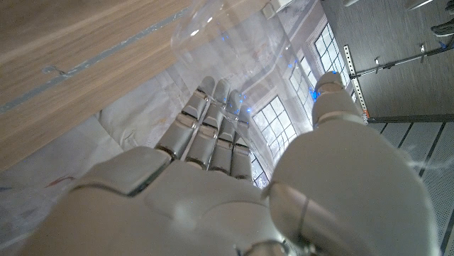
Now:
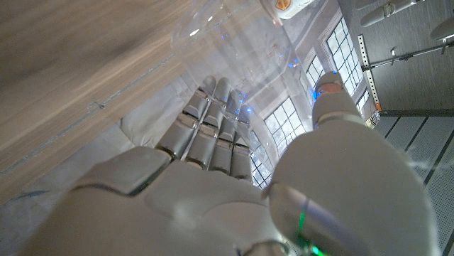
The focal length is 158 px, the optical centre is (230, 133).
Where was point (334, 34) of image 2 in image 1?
[321, 37]
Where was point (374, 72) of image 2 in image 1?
[361, 81]
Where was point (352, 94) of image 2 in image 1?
hidden
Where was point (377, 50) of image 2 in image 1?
[362, 60]
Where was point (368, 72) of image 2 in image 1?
[355, 80]
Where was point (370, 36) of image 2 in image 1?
[355, 46]
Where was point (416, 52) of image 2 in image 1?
[397, 61]
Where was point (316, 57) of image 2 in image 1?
[304, 59]
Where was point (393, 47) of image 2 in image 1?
[376, 56]
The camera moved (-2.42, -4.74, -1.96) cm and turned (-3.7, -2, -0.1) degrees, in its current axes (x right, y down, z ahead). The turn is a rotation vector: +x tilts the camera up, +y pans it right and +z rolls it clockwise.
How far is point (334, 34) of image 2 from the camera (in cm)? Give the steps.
Same point in image 1: (321, 37)
Lens distortion: small, but non-square pixels can throw off triangulation
Estimated depth ≈ 76.7 cm
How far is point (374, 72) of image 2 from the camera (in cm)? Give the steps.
Same point in image 1: (361, 81)
Lens distortion: small, but non-square pixels can throw off triangulation
Estimated depth ≈ 165.4 cm
